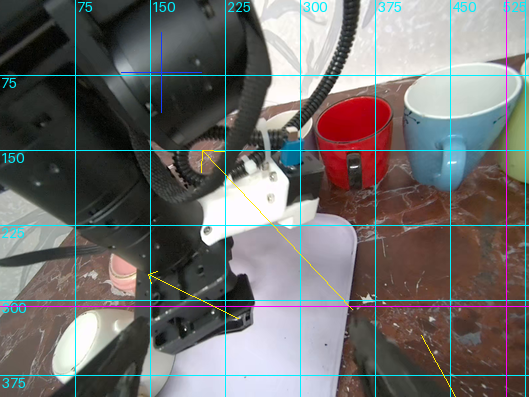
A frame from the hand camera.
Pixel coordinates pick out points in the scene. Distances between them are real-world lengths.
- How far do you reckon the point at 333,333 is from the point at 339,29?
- 48.7 centimetres.
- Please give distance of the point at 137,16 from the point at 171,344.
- 15.4 centimetres.
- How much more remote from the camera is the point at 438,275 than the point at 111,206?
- 13.1 centimetres.
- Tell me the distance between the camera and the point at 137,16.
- 7.6 centimetres.
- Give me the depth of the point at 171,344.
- 13.1 centimetres.
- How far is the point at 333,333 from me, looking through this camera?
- 22.7 centimetres.
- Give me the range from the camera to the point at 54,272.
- 47.0 centimetres.
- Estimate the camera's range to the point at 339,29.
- 44.4 centimetres.
